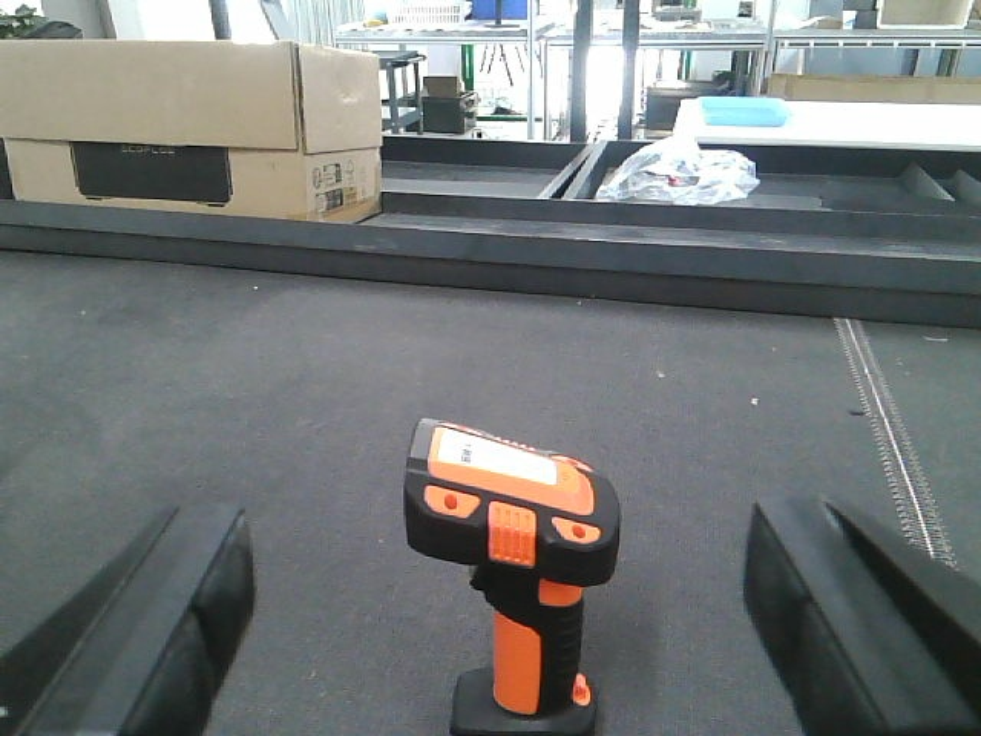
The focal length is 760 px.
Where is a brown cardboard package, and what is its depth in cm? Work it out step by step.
Pixel: (189, 126)
Endpoints: (189, 211), (191, 42)
Span in the image = √((191 − 189)² + (211 − 42)²) = 169 px
Actual span ≈ 22.5 cm
Distance from the camera = focal length × actual span / span in the image = 760 × 22.5 / 169 = 101.2 cm
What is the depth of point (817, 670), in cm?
8.6
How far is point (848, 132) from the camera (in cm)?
196.9
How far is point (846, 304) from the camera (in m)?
0.87
